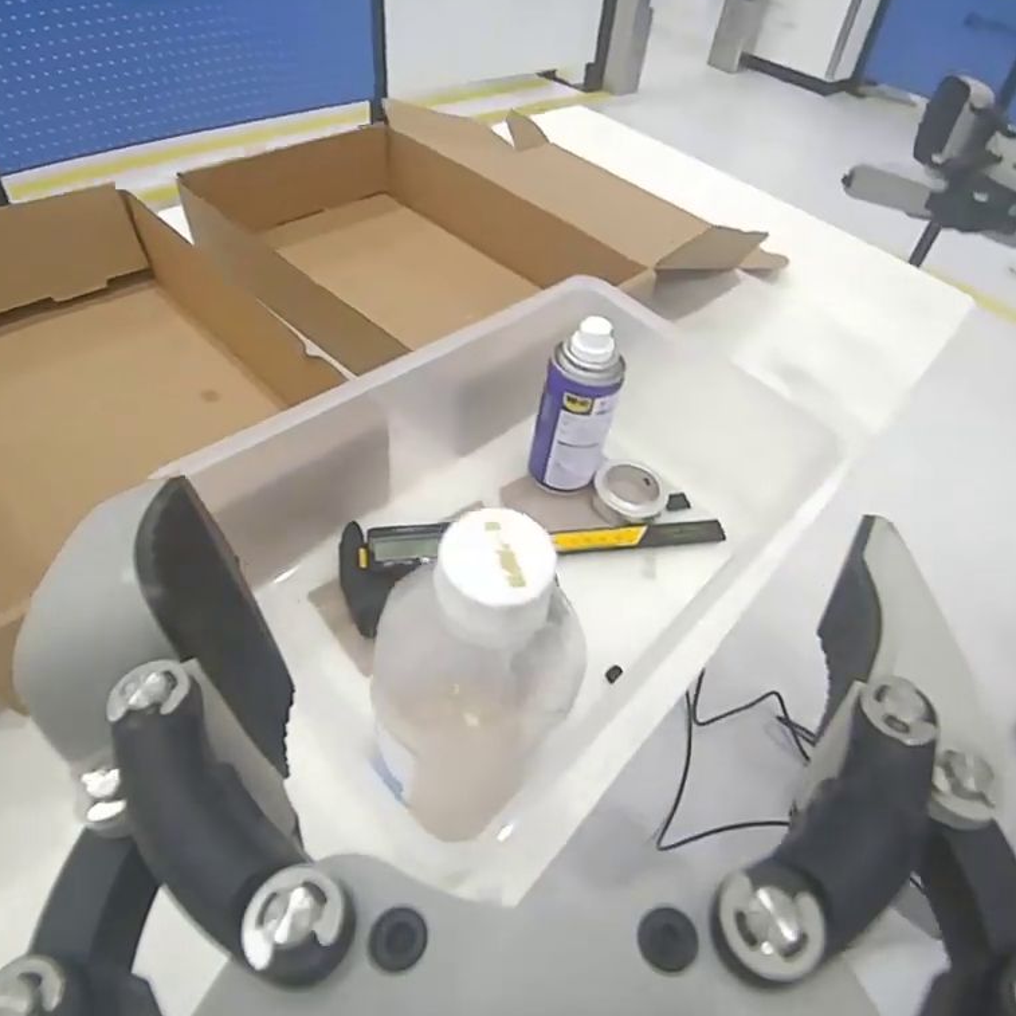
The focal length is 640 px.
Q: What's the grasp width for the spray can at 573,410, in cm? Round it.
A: 4 centimeters
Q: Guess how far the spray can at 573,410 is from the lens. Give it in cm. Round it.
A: 36 centimeters
